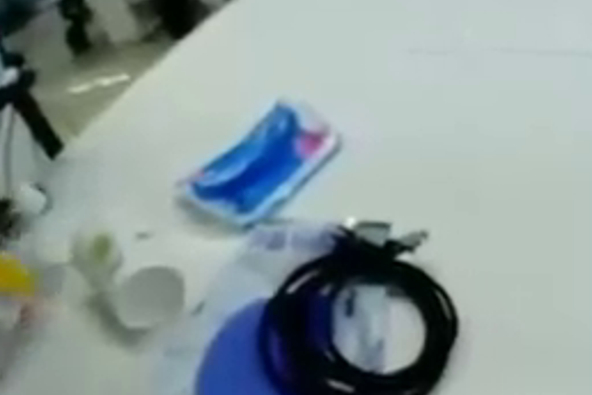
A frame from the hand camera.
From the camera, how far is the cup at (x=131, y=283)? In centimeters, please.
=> It's roughly 31.3cm from the lens.
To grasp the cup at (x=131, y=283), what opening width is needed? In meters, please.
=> I'd put it at 0.054m.
